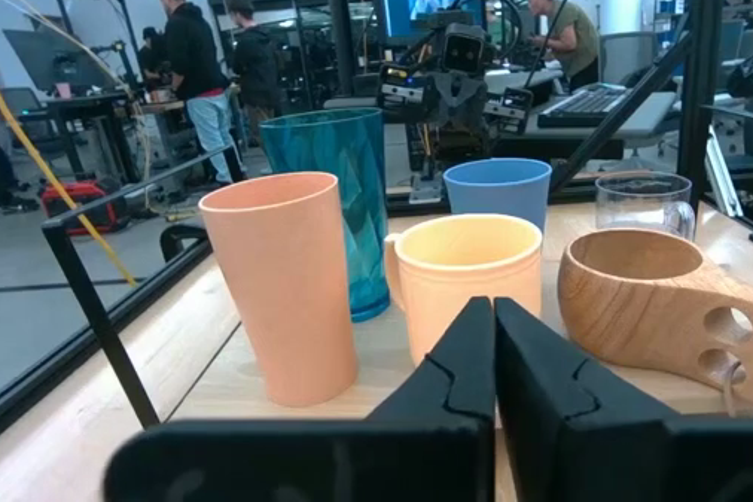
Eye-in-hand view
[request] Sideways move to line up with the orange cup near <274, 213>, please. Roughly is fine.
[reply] left: 10 cm
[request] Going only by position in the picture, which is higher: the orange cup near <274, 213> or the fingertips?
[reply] the orange cup near <274, 213>
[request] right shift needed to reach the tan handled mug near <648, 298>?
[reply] yes
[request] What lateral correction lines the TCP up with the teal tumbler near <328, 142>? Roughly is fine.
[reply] left: 9 cm
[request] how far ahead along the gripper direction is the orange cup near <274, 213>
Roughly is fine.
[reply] 13 cm
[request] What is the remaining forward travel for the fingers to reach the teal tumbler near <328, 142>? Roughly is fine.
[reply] 23 cm
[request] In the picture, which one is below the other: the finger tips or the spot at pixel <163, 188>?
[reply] the finger tips
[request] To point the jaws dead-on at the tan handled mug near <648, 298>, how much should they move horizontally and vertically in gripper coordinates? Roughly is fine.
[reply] right: 10 cm / down: 7 cm
